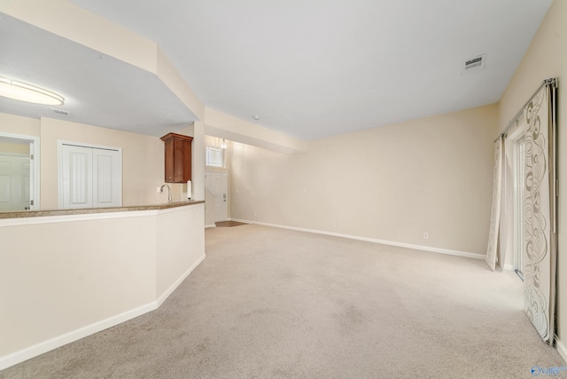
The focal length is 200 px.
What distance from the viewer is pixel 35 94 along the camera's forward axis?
2.48 metres

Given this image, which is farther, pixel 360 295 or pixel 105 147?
pixel 105 147

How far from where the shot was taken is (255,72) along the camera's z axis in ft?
8.52

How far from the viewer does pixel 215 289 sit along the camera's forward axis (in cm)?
260

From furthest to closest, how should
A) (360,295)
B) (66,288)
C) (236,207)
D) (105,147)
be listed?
(236,207) → (105,147) → (360,295) → (66,288)

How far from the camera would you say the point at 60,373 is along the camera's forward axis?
1396mm

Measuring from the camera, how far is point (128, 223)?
2.03 meters

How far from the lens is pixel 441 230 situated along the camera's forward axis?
4098mm

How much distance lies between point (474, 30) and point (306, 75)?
1698mm

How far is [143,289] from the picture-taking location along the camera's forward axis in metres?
2.12

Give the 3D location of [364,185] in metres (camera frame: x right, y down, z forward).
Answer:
(2.08, -0.11, 5.14)

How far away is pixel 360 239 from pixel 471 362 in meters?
3.81

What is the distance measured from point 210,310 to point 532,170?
351 cm

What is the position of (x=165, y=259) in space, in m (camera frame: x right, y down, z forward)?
(-1.42, 0.84, 2.41)

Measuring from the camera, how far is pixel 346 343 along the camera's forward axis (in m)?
1.67

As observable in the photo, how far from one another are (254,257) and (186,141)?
2.46 meters

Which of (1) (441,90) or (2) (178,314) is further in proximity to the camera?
(1) (441,90)

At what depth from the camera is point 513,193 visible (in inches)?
123

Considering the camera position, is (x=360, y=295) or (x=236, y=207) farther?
(x=236, y=207)

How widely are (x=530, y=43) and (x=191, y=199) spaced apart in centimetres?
481

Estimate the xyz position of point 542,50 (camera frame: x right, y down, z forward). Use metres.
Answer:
(2.43, -1.30, 1.88)

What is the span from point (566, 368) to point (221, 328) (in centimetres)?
261

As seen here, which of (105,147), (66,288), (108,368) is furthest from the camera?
(105,147)
